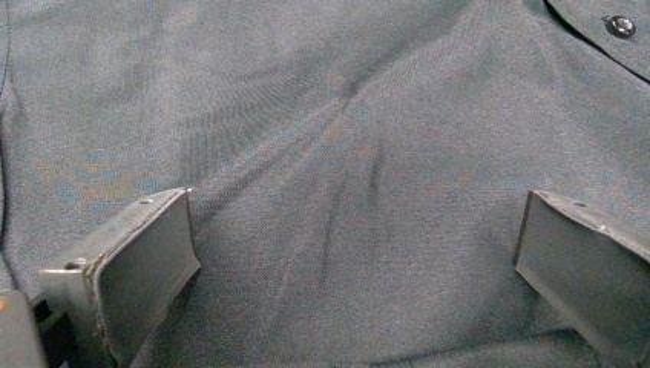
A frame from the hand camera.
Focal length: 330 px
the spot at pixel (488,124) distance to camera (mm): 118
the spot at pixel (183,249) distance to camera (mm): 80
the spot at pixel (258,71) distance to camera (mm): 124
the spot at pixel (138,213) distance to camera (mm): 71
the spot at pixel (425,186) distance to camera (mm): 108
the spot at pixel (368,197) distance to camera (mm): 109
camera range to the spot at pixel (503,31) (mm): 132
